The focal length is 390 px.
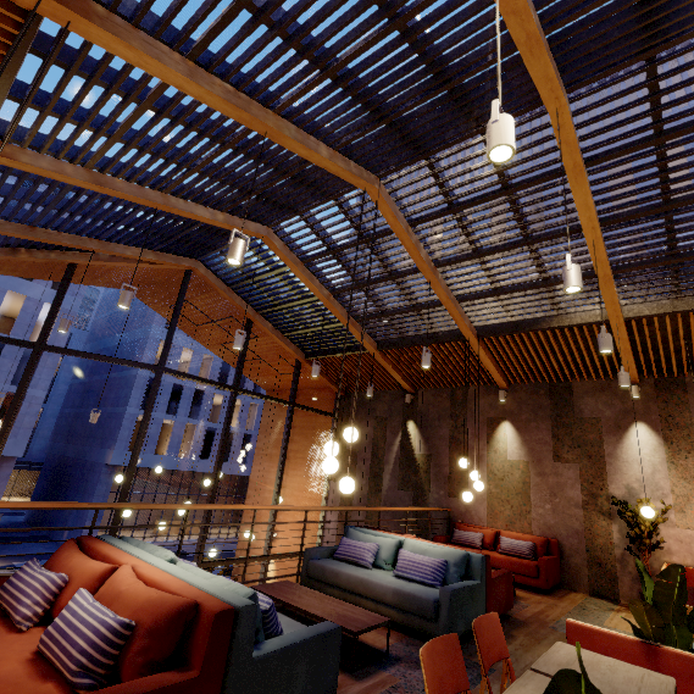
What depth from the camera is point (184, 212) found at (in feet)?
21.2

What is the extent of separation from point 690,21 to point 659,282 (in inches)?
150

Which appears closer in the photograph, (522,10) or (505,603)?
(522,10)

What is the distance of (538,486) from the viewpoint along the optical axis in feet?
28.6

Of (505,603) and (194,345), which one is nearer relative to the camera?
(505,603)

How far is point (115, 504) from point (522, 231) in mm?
6613

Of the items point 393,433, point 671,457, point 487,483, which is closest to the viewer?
point 671,457

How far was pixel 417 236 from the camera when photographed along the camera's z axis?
272 inches

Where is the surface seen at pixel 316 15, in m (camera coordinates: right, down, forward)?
(-0.27, -2.93, 3.32)

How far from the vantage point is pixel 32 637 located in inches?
107

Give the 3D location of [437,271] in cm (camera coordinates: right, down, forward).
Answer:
(173, -146, 733)

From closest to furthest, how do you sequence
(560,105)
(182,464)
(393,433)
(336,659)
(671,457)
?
(336,659) → (560,105) → (671,457) → (393,433) → (182,464)

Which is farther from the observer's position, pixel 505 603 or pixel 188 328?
pixel 188 328

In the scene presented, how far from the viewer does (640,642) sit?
2.82 meters

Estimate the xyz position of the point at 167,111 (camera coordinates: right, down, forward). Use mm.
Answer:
(-2011, -2656, 4330)

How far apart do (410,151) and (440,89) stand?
4.23 ft

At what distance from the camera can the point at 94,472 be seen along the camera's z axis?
30604mm

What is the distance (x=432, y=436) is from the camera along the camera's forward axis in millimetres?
10690

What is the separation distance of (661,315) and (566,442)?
11.2 ft

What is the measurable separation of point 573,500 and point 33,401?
102ft

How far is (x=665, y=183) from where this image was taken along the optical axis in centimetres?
487

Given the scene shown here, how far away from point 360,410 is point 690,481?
802cm

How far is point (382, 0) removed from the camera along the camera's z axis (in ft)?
10.7
